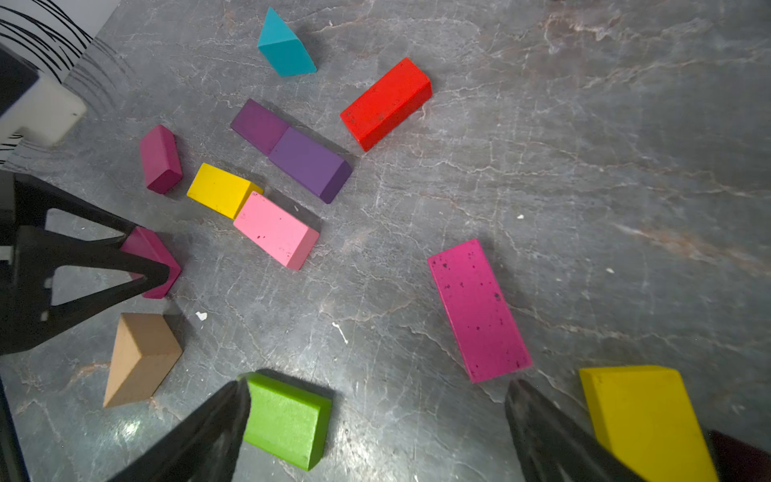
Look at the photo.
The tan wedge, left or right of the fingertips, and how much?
Left by 0.156 m.
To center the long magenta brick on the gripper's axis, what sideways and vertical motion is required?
Right by 0.049 m, then up by 0.000 m.
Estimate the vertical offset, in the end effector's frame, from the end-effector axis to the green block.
Down by 0.062 m.
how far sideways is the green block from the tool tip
Left by 0.051 m.
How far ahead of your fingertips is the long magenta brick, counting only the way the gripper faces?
About 0.043 m.
